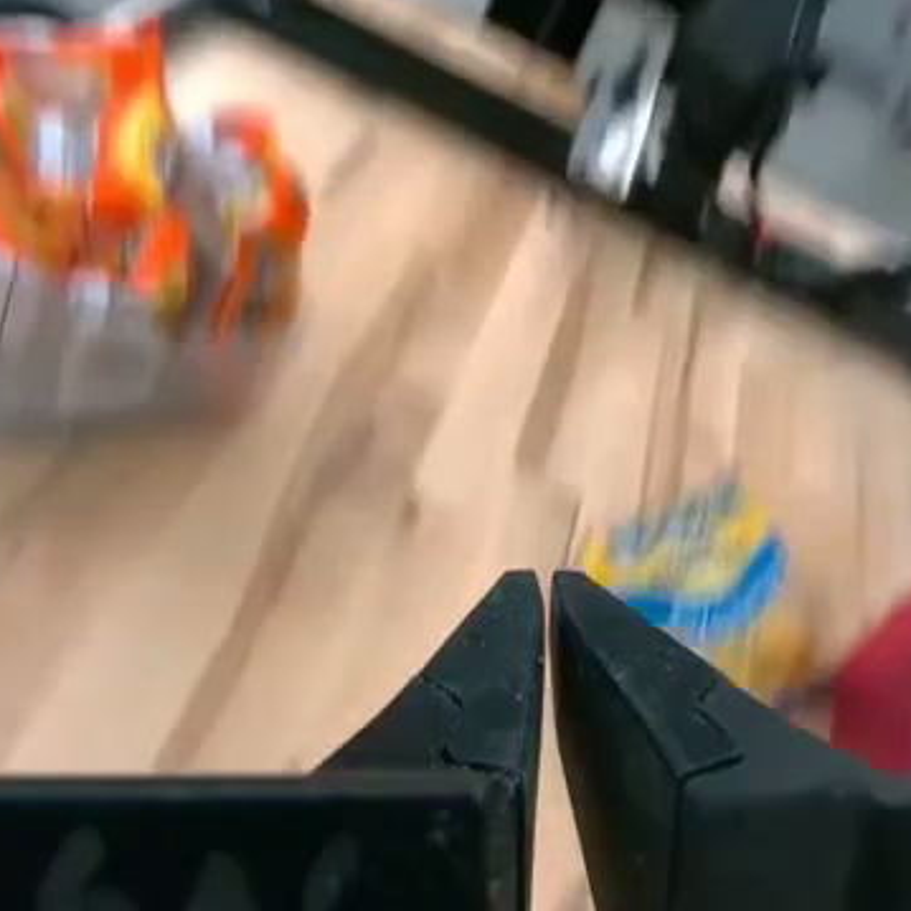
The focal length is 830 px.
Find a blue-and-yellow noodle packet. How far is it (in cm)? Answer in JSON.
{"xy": [686, 559], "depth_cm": 39.2}
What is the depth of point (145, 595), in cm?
33.0
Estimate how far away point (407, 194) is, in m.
0.552
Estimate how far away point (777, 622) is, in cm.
39.2
